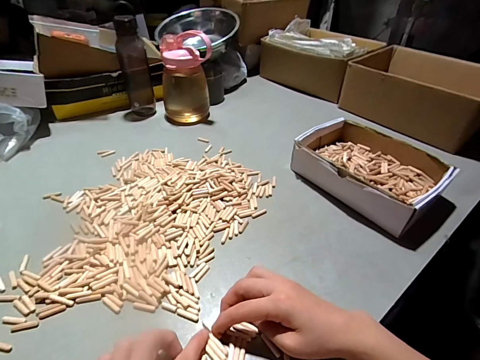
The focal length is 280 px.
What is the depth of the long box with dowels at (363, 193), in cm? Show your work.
Opposite edges: (303, 132), (425, 211)
True span: about 27.9 cm
Span in pixels = sqrt((425 - 303)^2 + (211 - 132)^2) = 145 px
Depth = focal length * true span / span in pixels = 280 * 27.9 / 145 = 53.9 cm
